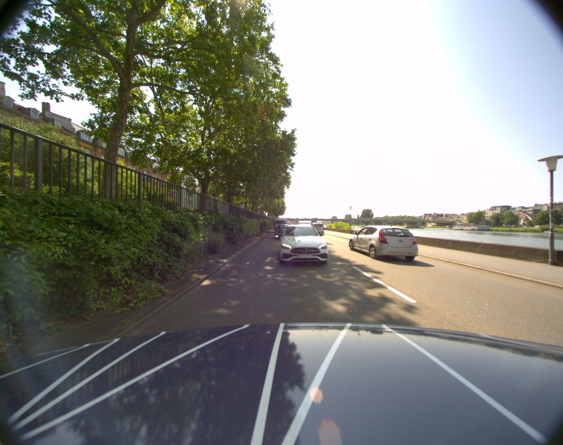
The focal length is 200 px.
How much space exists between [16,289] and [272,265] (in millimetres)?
6280

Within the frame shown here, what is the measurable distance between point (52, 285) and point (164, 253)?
2.42 meters

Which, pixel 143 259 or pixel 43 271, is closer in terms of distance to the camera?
pixel 43 271

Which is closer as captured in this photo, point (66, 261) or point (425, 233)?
point (66, 261)

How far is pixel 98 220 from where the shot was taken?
3200 millimetres

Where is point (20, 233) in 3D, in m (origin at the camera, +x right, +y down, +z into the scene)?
(-3.06, 0.10, 2.31)

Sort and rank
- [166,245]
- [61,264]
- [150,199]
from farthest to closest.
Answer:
1. [150,199]
2. [166,245]
3. [61,264]

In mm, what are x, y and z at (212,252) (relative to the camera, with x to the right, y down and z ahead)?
(-3216, 1277, 9043)

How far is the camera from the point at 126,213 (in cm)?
401

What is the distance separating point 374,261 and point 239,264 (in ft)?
19.2

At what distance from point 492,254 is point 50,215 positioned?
14685 mm

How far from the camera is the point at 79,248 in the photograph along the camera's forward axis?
110 inches

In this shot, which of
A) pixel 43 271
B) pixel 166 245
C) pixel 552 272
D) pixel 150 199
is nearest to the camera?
pixel 43 271

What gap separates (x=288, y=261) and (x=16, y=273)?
617 cm

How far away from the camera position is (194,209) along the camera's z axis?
8.03 metres

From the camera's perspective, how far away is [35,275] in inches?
88.0

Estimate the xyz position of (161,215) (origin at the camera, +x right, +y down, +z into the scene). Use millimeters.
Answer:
(-3179, -239, 5169)

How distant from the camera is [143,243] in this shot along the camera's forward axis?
13.2 ft

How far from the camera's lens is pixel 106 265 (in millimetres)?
2915

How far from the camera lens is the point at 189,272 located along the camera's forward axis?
5850mm

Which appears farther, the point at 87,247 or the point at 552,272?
the point at 552,272

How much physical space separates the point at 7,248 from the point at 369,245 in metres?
9.57

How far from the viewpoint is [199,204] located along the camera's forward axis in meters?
8.31
